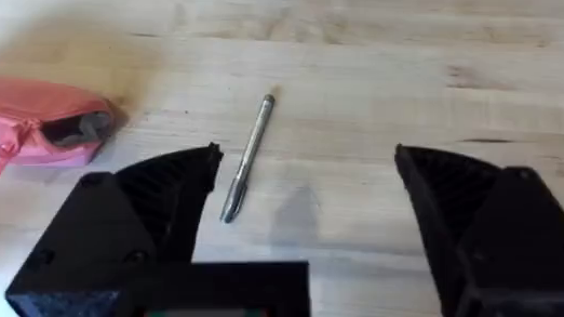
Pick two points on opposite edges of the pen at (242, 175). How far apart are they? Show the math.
Physical size ≈ 14.3 cm
Edges: (226, 223), (272, 94)
Apparent size = √((272 - 226)² + (223 - 94)²) = 137 px
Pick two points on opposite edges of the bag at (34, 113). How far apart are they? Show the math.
Physical size ≈ 8.7 cm
Edges: (30, 164), (38, 80)
Apparent size = √((38 - 30)² + (164 - 80)²) = 84 px
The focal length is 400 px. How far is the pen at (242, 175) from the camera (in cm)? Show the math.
Distance = focal length × physical size / apparent size = 400 × 14.3 / 137 = 41.8 cm
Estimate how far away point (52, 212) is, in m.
0.415
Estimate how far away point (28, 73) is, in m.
0.462
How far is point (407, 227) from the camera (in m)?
0.392
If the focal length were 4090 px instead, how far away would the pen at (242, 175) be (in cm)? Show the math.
Distance = focal length × physical size / apparent size = 4090 × 14.3 / 137 = 426.9 cm
